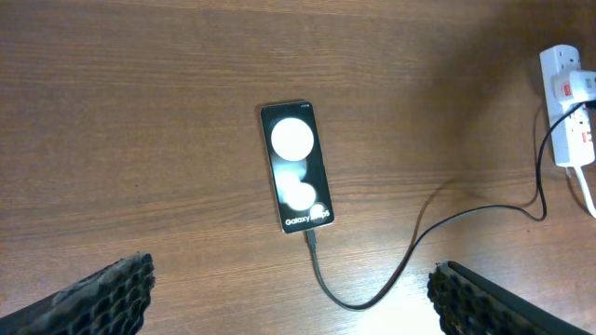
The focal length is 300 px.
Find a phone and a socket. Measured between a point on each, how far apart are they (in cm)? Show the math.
Phone: at (303, 195), depth ≈ 39.4 cm
Socket: at (560, 57), depth ≈ 50.5 cm
Difference in the image plane ≈ 48.9 cm
Depth difference = 50.5 − 39.4 = 11.1 cm
Distance = √(difference in the image plane² + depth difference²) = √(48.9² + 11.1²) = 50.1 cm
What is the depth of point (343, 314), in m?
0.398
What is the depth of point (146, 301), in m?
0.094
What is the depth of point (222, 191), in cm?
37.6
